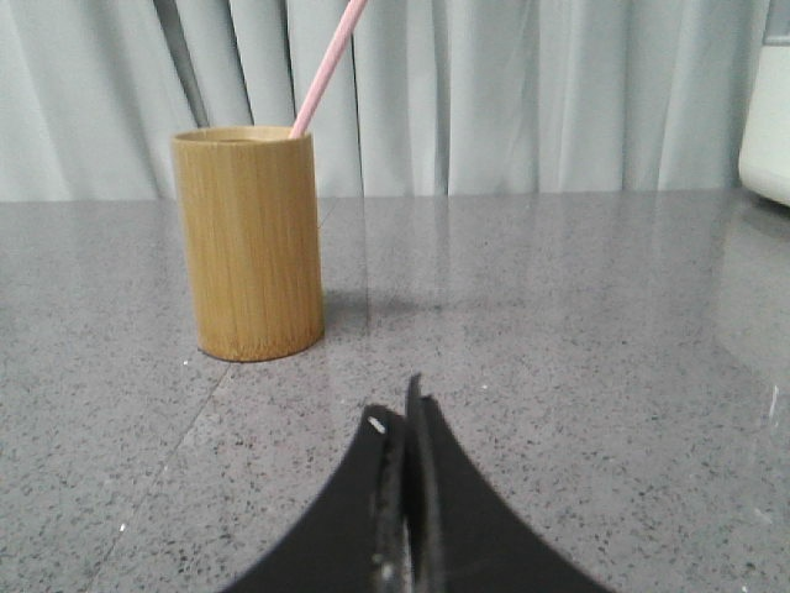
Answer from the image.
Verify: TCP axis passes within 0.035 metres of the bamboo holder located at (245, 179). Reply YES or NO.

NO

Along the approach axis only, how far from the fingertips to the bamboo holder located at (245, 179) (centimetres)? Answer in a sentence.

Ignoring sideways offset, the bamboo holder located at (245, 179) is ahead of the fingertips along the tool axis by 22.7 centimetres.

